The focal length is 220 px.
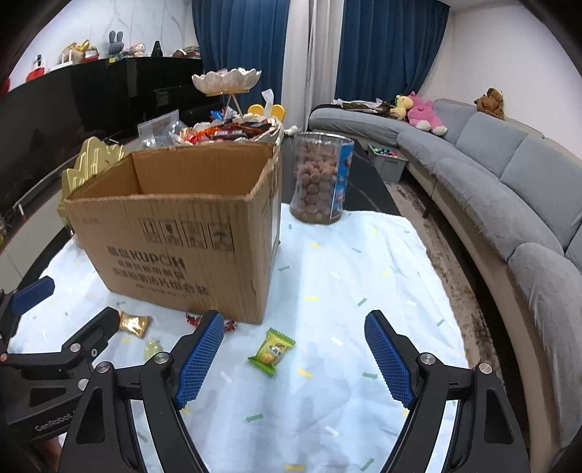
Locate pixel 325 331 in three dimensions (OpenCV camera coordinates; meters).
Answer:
(0.034, 0.088, 0.229)

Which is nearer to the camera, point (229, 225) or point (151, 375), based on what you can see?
point (151, 375)

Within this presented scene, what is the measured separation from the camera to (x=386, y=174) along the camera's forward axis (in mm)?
1515

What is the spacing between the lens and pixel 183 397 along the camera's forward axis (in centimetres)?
6.2

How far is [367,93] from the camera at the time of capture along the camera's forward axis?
6.554 ft

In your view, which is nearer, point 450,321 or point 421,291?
point 450,321

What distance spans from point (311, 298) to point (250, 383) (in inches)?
4.81

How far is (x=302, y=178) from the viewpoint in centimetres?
34.5

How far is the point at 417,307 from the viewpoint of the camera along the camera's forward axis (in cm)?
25.1

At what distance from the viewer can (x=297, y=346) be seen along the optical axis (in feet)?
0.70

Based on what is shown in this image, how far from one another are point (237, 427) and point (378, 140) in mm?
1936

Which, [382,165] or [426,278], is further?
[382,165]

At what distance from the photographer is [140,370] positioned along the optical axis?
0.06 metres

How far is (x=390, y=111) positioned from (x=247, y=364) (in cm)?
241.2

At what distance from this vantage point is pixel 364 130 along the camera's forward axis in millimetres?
1570

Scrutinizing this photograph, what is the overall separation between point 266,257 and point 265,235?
0.03m

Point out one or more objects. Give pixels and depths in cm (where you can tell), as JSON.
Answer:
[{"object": "grey sofa", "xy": [509, 175]}, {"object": "green snack packet", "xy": [271, 351], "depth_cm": 19.6}, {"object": "tiered snack dish", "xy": [227, 106]}]

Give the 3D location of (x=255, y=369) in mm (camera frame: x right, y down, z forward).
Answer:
(-38, 115, 193)
